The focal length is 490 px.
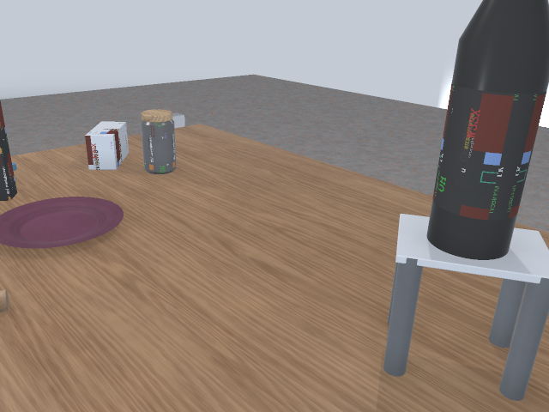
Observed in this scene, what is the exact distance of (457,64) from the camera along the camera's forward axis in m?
0.418

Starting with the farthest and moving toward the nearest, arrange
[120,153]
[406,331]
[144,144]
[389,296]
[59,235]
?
[120,153] → [144,144] → [59,235] → [389,296] → [406,331]

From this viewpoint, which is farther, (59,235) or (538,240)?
(59,235)

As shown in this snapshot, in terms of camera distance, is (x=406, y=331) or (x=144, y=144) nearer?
(x=406, y=331)

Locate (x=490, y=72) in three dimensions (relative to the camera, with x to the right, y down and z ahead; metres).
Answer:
(0.171, -0.106, 0.391)

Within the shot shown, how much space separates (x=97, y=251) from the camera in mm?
726

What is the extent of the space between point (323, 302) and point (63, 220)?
46.5 centimetres

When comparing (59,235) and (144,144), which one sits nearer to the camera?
(59,235)

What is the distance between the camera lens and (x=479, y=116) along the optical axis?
0.406m

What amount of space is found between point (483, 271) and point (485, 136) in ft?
0.393

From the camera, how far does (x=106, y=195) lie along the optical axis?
0.930m

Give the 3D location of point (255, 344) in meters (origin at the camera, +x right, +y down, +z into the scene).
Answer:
(-0.021, 0.152, 0.539)

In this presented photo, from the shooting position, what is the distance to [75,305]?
0.598 m

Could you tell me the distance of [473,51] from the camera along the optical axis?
0.397 metres

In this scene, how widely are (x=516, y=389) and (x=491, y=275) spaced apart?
124mm

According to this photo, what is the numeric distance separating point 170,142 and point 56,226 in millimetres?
321

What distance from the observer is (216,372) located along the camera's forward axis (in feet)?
1.629

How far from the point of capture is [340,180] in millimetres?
1045

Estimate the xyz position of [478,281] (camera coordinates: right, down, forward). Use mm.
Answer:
(280, 104, 676)

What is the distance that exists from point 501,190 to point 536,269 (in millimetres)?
79

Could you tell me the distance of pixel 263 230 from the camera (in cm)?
80.8

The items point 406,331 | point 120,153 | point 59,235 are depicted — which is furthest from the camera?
point 120,153

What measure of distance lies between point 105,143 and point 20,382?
25.66 inches
